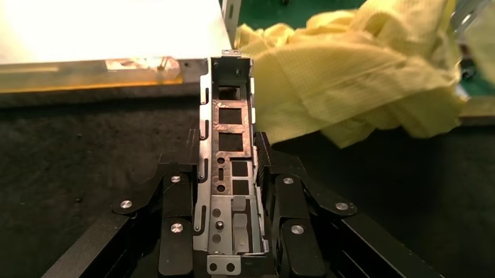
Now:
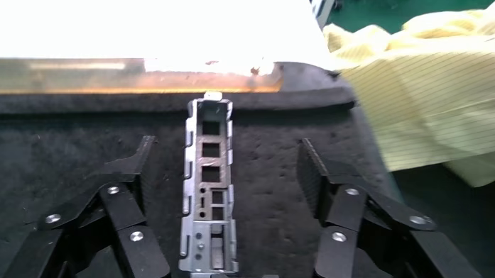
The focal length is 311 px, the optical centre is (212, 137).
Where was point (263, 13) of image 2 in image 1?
[177, 19]
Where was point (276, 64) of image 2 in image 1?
[180, 61]
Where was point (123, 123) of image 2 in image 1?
[56, 113]
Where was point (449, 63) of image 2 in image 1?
[315, 55]
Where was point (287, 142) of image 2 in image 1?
[183, 121]
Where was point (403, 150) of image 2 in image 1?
[290, 124]
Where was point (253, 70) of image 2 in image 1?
[159, 67]
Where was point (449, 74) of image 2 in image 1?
[315, 63]
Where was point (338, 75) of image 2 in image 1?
hidden
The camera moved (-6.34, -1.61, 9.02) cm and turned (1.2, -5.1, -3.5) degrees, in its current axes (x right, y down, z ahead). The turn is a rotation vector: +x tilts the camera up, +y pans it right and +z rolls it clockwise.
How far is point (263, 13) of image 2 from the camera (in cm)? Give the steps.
In image 1: (177, 19)
Lens distortion: small
With the camera's turn undone = (177, 19) rotated by (-1.2, 5.1, 3.5) degrees = (212, 26)
Shift in x = 212 − 263 = -51 px
Pixels from centre = 212 − 212 = 0 px
Depth = (focal length × move right − pixels from centre × move ahead) / shift = (311 × (-6.34) − 0 × 9.02) / (-51) = (-1971.74 − 0) / (-51) = -1971.74 / (-51) = 38.7 cm
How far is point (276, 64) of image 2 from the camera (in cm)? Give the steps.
In image 1: (180, 61)
Lens distortion: small
With the camera's turn undone = (180, 61) rotated by (-1.2, 5.1, 3.5) degrees = (212, 67)
Shift in x = 212 − 276 = -64 px
Pixels from centre = 212 − 212 = 0 px
Depth = (focal length × move right − pixels from centre × move ahead) / shift = (311 × (-6.34) − 0 × 9.02) / (-64) = (-1971.74 − 0) / (-64) = -1971.74 / (-64) = 30.8 cm
